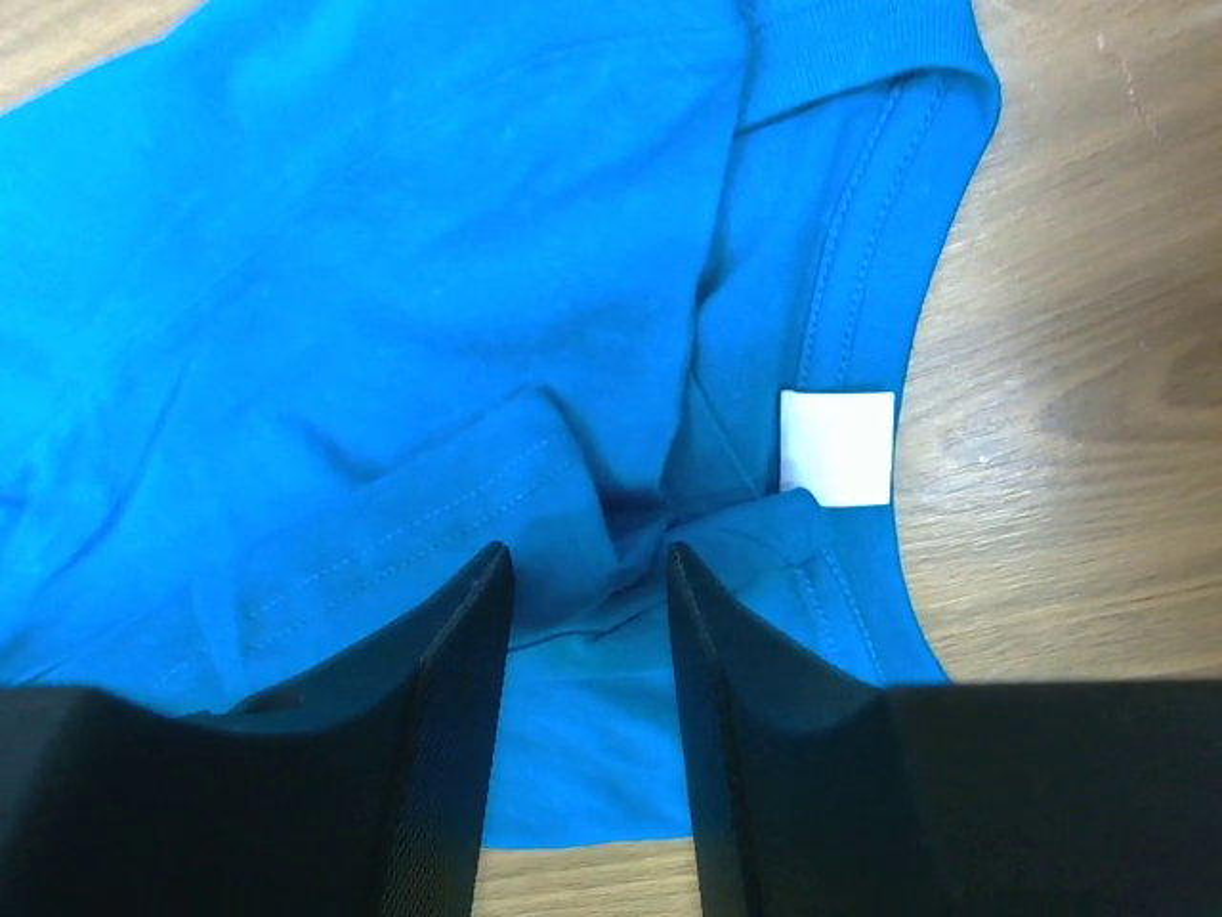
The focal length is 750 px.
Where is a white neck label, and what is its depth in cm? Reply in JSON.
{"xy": [839, 446], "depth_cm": 16.0}
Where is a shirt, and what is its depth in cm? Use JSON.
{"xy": [382, 289], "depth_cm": 16.6}
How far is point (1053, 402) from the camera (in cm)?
15.6
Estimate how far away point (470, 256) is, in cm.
16.0
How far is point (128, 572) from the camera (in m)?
0.197
